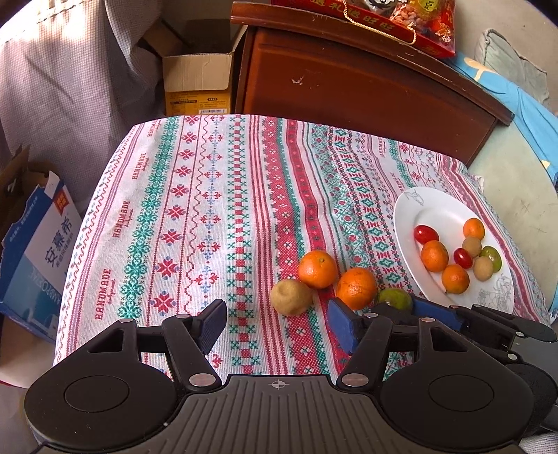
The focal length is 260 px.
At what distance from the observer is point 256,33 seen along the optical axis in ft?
0.781

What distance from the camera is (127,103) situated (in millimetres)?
346

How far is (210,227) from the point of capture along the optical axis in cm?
21.4

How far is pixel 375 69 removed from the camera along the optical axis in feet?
0.888

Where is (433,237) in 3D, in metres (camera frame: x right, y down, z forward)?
(0.157, -0.004, 0.236)

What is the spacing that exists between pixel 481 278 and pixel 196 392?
0.306 m

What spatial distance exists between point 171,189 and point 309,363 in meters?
0.195

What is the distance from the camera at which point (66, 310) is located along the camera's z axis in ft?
0.466

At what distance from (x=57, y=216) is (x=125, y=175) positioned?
234 mm

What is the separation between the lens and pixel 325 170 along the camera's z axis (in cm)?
29.0

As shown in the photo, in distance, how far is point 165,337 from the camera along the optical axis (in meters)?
0.079

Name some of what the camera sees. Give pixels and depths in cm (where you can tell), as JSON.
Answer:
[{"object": "blue carton", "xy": [38, 244]}, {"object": "brown fruit", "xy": [291, 297], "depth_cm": 16.9}, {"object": "brown wooden cabinet", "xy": [348, 87], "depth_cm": 29.6}, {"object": "red gift bag", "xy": [400, 24]}, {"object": "held green fruit", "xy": [396, 297], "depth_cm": 18.0}, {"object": "open cardboard box", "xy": [198, 77], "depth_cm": 36.9}]

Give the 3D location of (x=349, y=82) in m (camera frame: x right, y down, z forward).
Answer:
(0.092, -0.210, 0.290)

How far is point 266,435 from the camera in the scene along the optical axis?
0.042m

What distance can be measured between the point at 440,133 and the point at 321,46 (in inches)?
9.74

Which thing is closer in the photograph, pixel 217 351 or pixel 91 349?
pixel 91 349

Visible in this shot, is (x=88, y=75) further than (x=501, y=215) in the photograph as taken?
No

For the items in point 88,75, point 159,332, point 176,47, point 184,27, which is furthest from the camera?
point 184,27
